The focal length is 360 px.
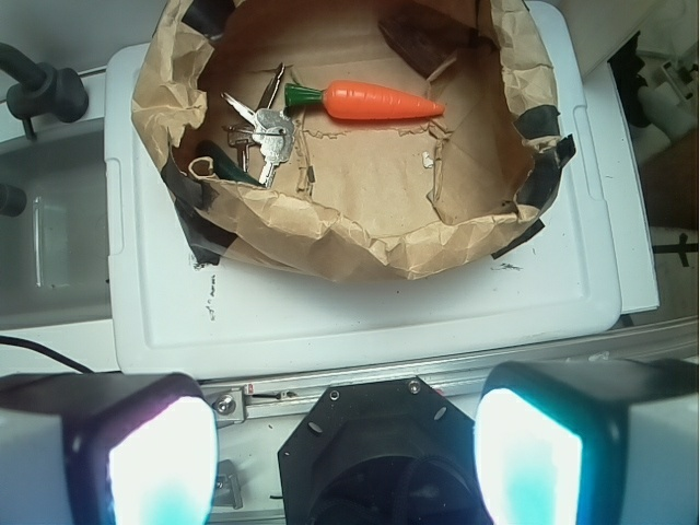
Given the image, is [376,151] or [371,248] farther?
[376,151]

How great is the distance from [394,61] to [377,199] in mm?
125

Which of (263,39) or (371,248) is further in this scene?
(263,39)

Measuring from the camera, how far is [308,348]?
299 millimetres

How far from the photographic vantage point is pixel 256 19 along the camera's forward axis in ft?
0.946

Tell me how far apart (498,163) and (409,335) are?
6.09 inches

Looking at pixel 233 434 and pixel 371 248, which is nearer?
pixel 371 248

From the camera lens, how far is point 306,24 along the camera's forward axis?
0.298 meters

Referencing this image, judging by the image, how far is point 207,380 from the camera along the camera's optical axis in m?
0.305

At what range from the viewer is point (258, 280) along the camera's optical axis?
303 millimetres

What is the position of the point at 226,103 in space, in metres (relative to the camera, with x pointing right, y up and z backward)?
(-0.090, 0.140, -0.302)

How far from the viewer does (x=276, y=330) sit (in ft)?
0.986

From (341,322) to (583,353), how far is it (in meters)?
0.210

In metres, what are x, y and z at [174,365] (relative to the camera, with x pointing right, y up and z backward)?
(-0.134, -0.083, -0.301)

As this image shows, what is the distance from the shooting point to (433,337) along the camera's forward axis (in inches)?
11.73

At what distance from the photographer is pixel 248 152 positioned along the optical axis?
298 mm

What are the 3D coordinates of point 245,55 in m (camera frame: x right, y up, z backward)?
(-0.075, 0.185, -0.305)

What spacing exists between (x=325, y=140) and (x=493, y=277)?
0.599 ft

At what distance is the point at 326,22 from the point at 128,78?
19.0 centimetres

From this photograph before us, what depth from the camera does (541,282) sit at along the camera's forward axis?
0.987 feet

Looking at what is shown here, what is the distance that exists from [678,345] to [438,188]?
0.268 metres
